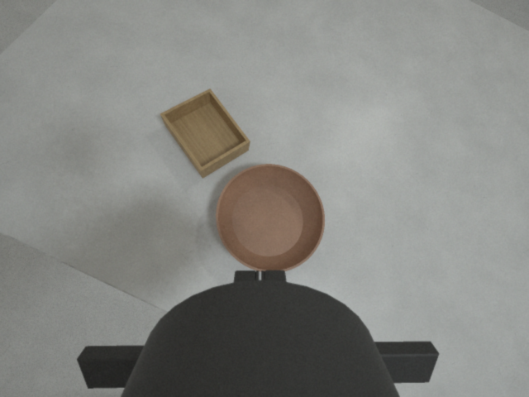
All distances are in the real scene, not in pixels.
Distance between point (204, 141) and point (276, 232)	14.7 cm
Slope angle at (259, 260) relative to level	51 deg
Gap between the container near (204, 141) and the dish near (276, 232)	2.7 cm
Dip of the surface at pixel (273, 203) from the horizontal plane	0 deg
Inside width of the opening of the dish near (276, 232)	12.0 cm
